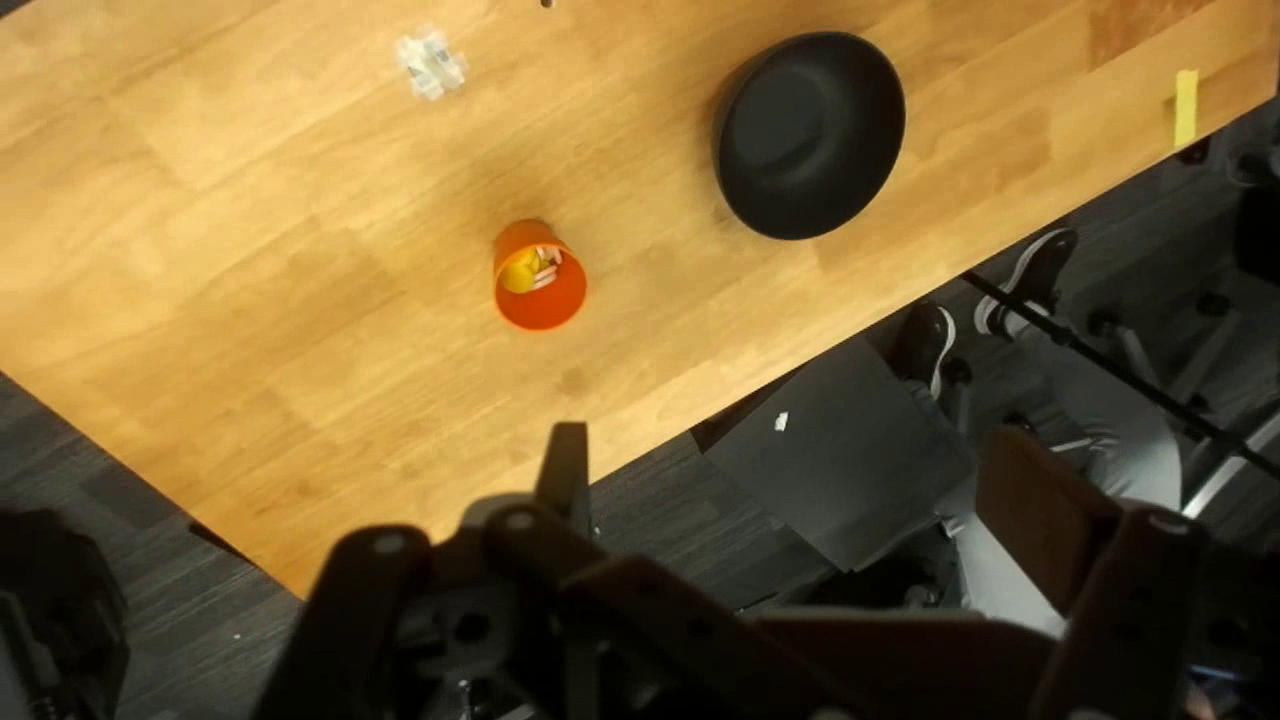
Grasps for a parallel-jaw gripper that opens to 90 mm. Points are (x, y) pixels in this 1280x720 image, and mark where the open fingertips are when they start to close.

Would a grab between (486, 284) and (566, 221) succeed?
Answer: Yes

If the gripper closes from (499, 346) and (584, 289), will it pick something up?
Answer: No

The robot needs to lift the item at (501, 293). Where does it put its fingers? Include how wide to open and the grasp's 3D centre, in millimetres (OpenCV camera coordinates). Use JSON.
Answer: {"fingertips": [[480, 278], [579, 243]], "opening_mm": 90, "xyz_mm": [-97, -89, 633]}

